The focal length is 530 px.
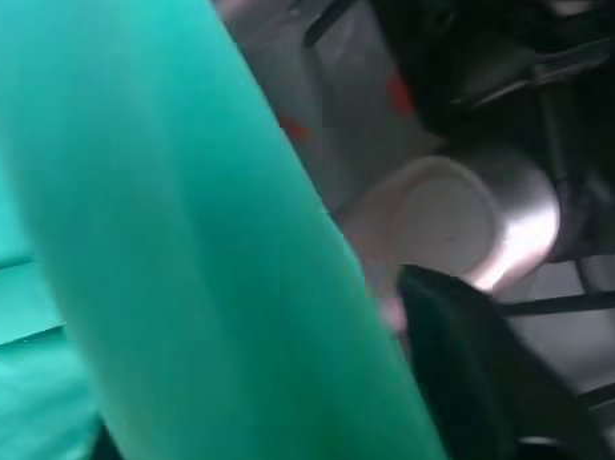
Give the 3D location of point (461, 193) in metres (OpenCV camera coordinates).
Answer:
(0.084, -0.020, 0.294)

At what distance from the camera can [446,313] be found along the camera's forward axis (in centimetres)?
7.9

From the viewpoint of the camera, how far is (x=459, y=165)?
30.1 centimetres

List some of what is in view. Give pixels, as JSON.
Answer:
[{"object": "shorts", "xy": [121, 261]}]

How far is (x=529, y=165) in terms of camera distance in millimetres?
304

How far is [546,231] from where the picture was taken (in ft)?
0.990

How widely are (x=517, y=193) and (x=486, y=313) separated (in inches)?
9.16

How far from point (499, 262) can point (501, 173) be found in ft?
0.164

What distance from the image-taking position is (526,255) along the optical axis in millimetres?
297

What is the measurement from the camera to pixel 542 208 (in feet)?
0.973

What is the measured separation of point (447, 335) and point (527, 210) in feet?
0.790

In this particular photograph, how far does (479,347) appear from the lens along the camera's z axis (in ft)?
0.237

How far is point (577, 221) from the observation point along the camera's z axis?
319 mm

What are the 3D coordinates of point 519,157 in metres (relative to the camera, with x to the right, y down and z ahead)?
(0.121, -0.041, 0.306)
